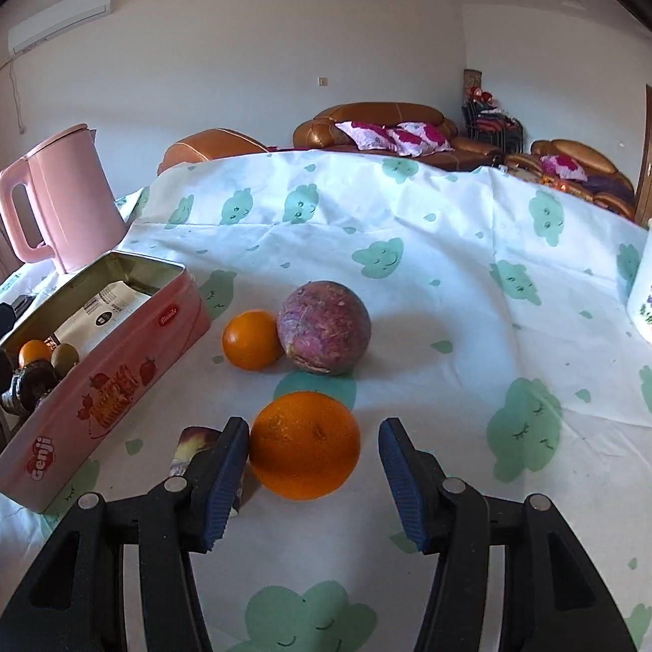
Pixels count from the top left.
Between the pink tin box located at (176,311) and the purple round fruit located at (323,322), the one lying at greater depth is the pink tin box.
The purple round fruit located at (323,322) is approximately five centimetres in width.
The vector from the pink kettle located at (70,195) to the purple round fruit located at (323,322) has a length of forty-three centimetres.
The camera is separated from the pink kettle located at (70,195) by thirty centimetres.
